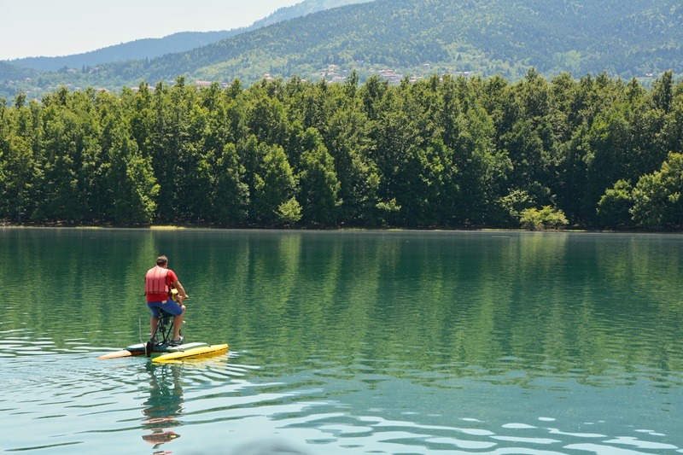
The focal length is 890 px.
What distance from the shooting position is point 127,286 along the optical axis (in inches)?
2192

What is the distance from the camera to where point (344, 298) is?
5122cm

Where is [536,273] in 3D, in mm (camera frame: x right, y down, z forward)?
(15387, 3636, 70250)

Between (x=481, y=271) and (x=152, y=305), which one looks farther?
(x=481, y=271)

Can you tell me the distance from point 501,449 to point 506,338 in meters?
16.8

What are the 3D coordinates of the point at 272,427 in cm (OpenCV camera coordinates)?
(-170, 495, 2208)

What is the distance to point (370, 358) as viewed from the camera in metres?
31.9

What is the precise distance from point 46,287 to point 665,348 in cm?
3668

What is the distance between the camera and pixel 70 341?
34344 mm

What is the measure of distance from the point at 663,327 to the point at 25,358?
27.9 m

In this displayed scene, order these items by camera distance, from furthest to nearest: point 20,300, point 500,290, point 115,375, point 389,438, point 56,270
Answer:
1. point 56,270
2. point 500,290
3. point 20,300
4. point 115,375
5. point 389,438

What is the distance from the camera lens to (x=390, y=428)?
2225 centimetres

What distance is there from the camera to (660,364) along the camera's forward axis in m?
31.8

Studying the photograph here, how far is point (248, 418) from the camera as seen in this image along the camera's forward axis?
2278cm

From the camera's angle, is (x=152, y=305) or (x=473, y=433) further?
(x=152, y=305)

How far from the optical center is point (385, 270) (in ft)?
234

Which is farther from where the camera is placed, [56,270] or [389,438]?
[56,270]

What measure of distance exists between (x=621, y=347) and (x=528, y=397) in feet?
35.8

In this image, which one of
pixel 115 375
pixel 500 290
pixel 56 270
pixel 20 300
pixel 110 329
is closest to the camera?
pixel 115 375

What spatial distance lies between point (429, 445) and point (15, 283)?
42087 mm

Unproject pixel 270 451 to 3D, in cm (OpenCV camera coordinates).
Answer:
(-73, 228, 908)

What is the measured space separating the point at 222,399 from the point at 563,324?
71.0ft

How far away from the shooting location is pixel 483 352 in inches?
1325
